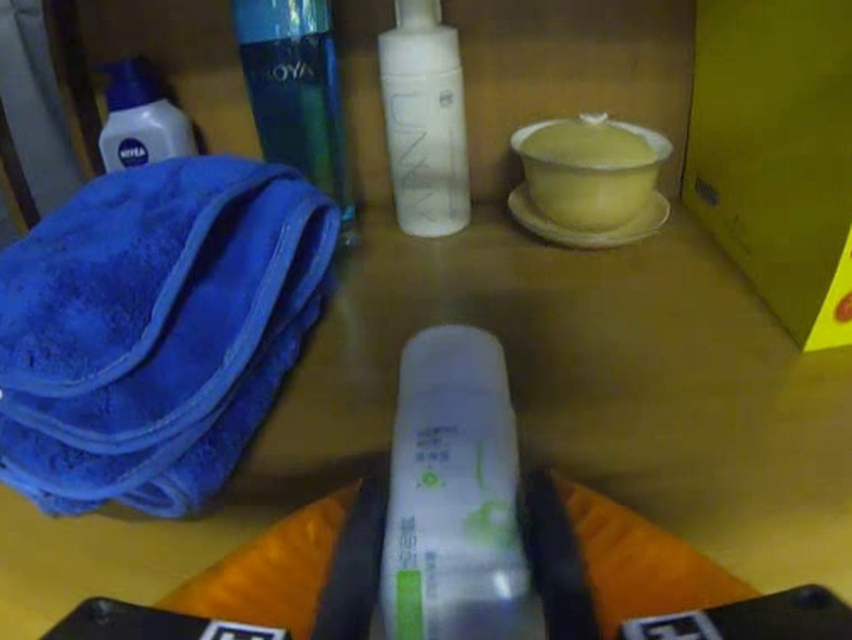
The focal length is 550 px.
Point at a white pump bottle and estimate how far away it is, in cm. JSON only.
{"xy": [423, 98], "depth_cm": 27.1}
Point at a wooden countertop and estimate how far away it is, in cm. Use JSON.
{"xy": [711, 403], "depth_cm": 18.8}
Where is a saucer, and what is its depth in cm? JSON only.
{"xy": [612, 238], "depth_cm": 27.7}
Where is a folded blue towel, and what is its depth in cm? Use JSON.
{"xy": [137, 324], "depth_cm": 15.2}
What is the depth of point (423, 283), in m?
0.27
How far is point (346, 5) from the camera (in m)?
0.27
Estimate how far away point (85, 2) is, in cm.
26.4
